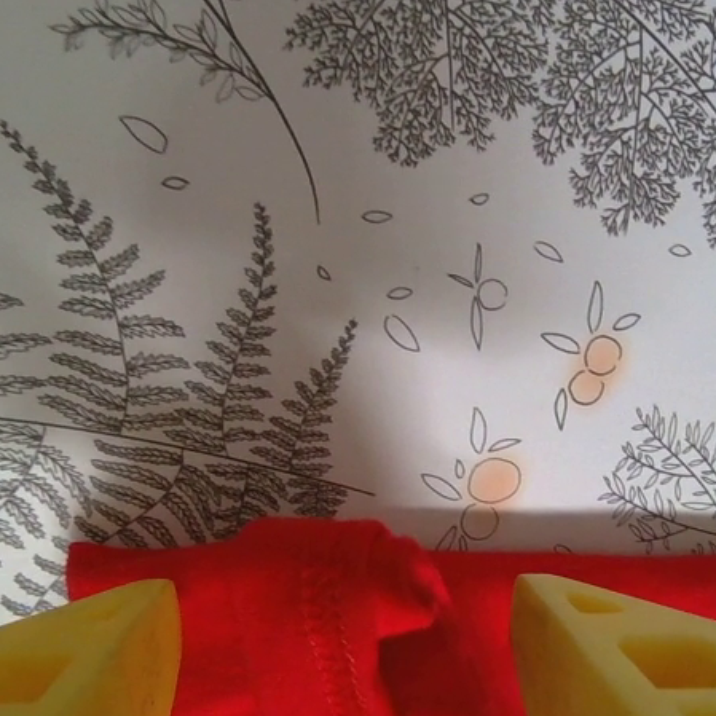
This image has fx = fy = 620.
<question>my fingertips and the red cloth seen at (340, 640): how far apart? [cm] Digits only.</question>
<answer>1.7</answer>
